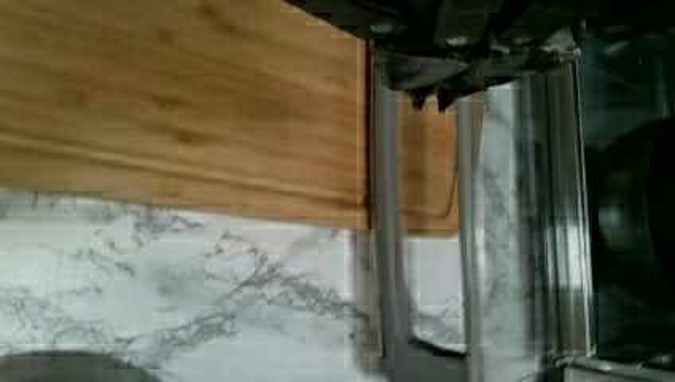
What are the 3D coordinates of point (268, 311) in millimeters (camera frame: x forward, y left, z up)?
(290, 45, -74)

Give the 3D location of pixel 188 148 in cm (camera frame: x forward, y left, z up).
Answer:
(25.5, 8.1, 1.9)

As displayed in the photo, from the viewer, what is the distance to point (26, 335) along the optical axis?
0.221m

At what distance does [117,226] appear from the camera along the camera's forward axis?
0.248 meters

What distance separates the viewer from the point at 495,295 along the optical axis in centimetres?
40.6

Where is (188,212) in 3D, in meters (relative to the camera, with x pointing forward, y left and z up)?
(0.268, 0.085, -0.014)

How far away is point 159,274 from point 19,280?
61mm

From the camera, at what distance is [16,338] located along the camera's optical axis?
0.219 m

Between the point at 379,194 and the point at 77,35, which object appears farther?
the point at 379,194

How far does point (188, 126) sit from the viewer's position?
25.6cm

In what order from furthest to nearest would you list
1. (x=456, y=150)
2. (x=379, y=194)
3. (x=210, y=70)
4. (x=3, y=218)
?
(x=456, y=150), (x=379, y=194), (x=210, y=70), (x=3, y=218)

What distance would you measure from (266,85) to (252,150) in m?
0.040

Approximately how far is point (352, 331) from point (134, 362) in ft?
0.440

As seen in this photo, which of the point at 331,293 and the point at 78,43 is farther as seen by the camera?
the point at 331,293

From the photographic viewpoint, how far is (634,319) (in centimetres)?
44.3

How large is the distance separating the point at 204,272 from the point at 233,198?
4.5 cm

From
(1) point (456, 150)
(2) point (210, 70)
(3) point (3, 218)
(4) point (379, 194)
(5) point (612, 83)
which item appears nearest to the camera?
(3) point (3, 218)

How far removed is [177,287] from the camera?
0.858ft

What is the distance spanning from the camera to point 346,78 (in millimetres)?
317

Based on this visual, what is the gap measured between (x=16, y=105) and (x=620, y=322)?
47.2 centimetres

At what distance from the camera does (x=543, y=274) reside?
0.419 metres

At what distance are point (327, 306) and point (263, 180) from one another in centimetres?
9.4

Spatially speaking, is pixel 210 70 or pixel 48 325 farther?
pixel 210 70
